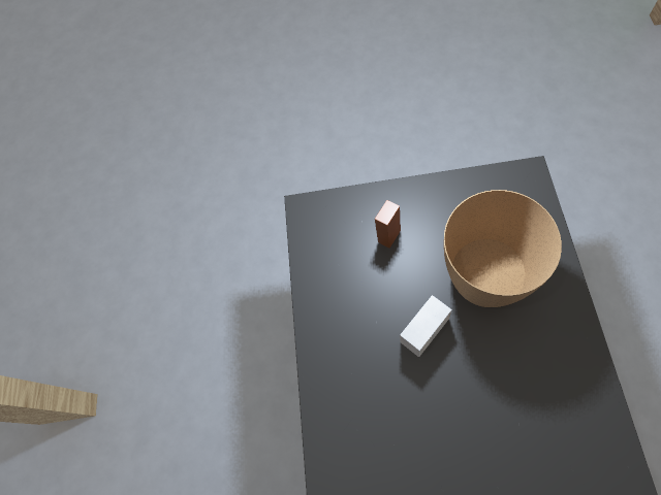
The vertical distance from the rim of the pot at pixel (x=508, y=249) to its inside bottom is 191 mm.
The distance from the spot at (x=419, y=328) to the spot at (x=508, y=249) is 323 mm.
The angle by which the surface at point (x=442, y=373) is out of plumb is 90°.
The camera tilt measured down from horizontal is 65°.
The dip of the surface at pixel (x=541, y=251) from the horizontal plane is 81°.
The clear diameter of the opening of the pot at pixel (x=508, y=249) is 237 mm.
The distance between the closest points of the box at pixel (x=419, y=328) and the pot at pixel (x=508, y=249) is 44 mm.
